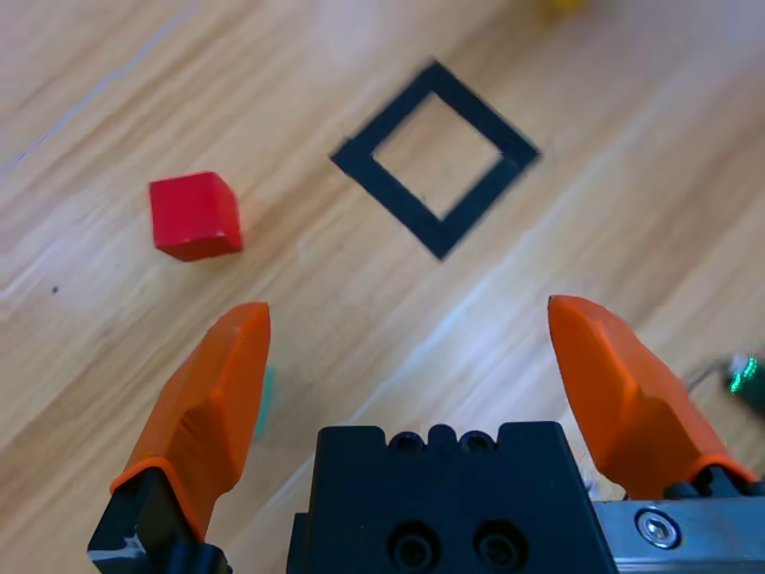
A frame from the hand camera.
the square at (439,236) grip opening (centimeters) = 9.7
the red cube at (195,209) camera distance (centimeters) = 26.8
